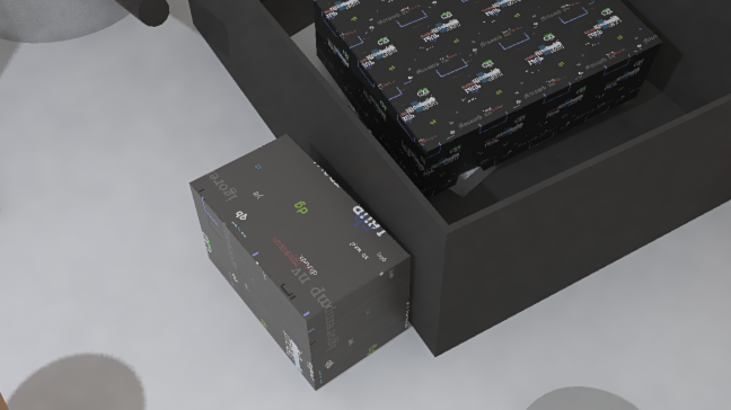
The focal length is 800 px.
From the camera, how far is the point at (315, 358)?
~451mm.
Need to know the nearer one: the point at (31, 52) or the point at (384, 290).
The point at (384, 290).
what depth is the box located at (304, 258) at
~446mm.
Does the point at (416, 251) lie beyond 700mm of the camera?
No.
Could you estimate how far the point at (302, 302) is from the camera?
~427mm.
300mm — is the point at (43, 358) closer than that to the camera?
No.
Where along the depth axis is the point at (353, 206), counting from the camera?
~471mm.
